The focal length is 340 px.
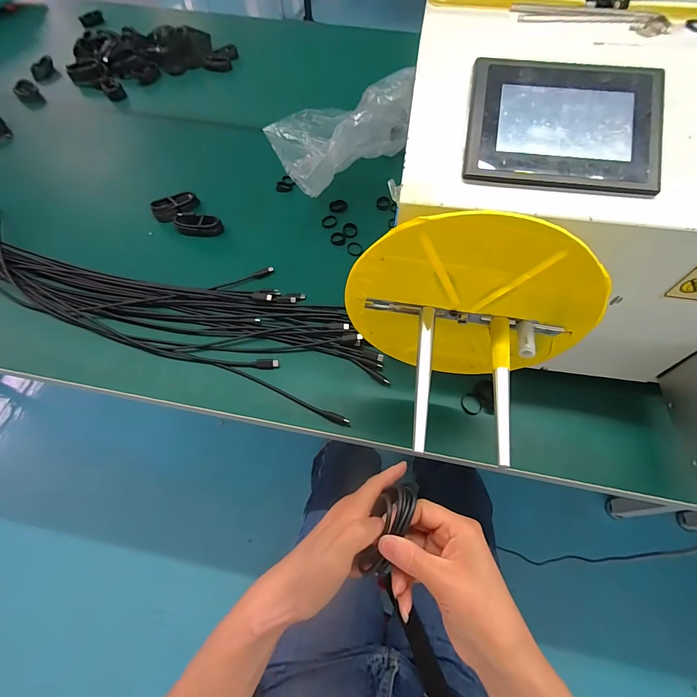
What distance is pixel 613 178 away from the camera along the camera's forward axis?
23.4 centimetres

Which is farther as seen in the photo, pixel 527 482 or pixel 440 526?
pixel 527 482

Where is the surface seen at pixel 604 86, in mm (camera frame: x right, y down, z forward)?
(192, -195, 241)

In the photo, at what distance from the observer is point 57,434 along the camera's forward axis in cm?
122.6

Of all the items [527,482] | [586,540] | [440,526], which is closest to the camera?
[440,526]

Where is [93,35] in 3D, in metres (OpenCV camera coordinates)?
(-0.625, -0.773, 0.876)

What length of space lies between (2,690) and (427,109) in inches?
85.61

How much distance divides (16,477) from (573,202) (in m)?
1.634

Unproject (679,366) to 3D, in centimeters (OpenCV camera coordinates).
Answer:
(36.3, 1.9, 35.6)

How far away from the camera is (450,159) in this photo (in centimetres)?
25.8

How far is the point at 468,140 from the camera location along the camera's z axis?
25.4 centimetres

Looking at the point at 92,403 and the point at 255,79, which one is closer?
the point at 255,79

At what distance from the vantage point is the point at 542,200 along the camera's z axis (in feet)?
0.810

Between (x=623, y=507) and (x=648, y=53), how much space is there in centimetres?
107.6

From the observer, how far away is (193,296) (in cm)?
50.0

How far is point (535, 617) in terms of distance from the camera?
1.333 m

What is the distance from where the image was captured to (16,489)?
1.192 meters

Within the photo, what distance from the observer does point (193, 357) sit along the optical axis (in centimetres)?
46.1

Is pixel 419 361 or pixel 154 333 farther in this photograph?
pixel 154 333

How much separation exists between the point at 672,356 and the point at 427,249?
0.339m

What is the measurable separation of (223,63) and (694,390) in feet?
3.643

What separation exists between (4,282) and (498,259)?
635 millimetres

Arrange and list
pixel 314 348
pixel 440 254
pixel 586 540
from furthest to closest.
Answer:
pixel 586 540
pixel 314 348
pixel 440 254
